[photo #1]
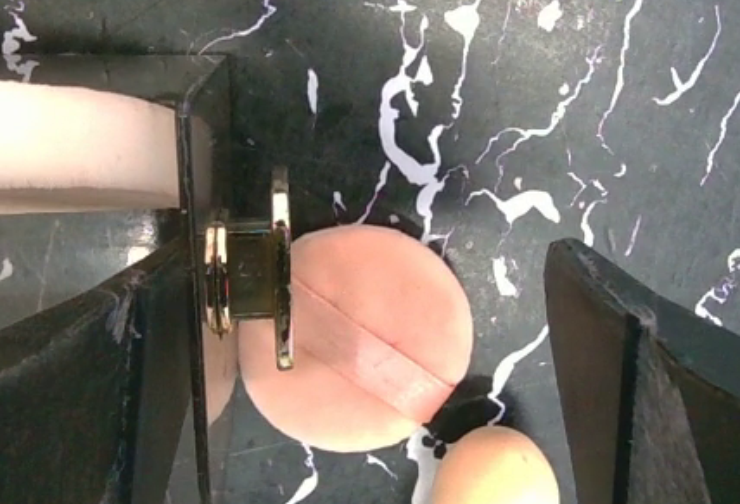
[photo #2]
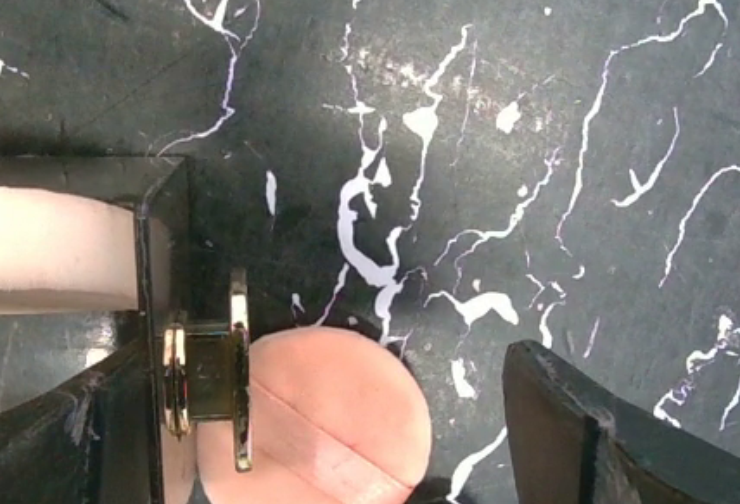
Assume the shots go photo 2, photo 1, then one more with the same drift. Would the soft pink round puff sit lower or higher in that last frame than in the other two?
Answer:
higher
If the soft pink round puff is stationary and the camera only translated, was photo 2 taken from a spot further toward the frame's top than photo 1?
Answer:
yes
